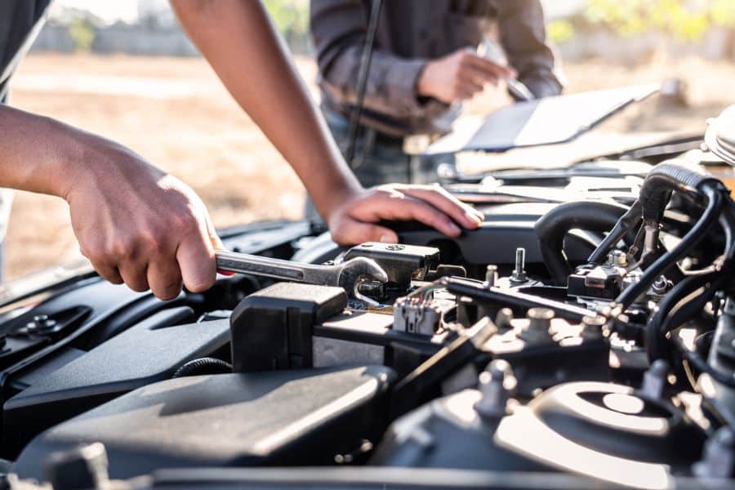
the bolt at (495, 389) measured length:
0.05 m
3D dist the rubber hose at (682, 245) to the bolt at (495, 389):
0.27 m
